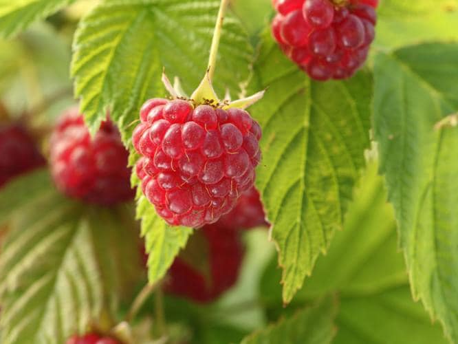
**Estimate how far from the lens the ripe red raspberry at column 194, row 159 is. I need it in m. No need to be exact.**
About 0.19 m.

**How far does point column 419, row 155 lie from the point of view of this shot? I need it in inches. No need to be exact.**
That's 9 in.

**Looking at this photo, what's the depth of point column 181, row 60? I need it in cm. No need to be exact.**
Its depth is about 21 cm.

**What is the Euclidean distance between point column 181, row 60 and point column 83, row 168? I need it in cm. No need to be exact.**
~5 cm

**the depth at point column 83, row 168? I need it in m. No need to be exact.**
Close to 0.25 m.

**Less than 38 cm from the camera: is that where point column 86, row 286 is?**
yes

